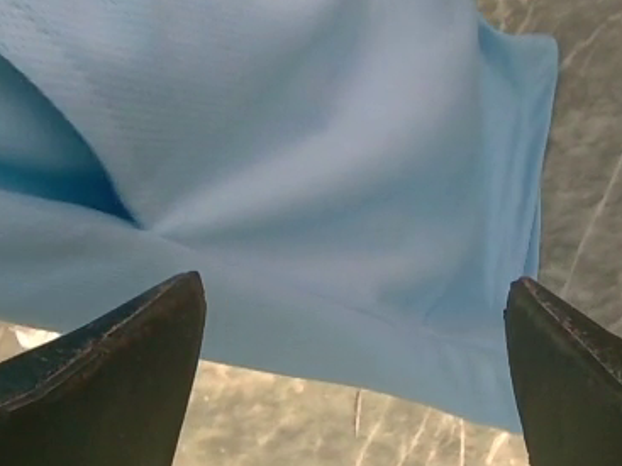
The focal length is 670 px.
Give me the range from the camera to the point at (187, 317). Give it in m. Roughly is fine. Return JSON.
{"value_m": 0.14}
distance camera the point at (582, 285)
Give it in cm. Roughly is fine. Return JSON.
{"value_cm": 38}
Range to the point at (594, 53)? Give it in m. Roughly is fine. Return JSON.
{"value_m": 0.40}
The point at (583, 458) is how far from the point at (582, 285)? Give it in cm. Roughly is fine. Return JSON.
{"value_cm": 31}
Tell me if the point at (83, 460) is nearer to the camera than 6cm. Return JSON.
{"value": false}
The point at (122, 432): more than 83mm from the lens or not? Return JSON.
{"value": true}
